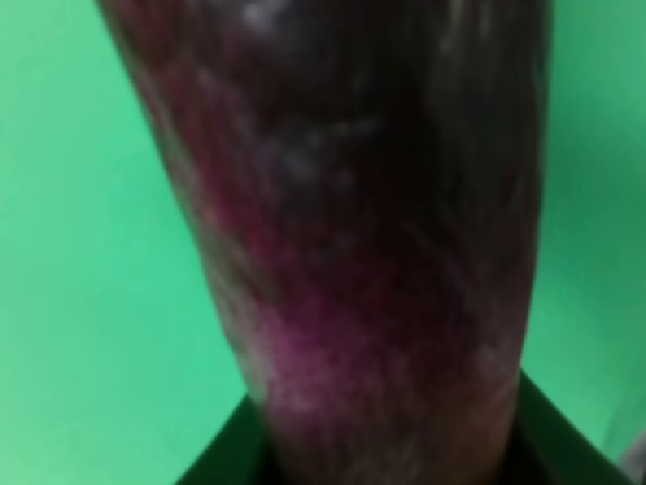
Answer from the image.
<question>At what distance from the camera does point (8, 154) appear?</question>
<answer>22.4 cm</answer>
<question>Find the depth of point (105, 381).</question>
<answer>25.1 cm</answer>
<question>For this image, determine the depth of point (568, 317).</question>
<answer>28.7 cm</answer>
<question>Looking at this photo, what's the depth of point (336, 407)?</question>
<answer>7.1 cm</answer>
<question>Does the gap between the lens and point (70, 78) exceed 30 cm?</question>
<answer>no</answer>
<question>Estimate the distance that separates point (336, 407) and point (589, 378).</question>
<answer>25.1 cm</answer>
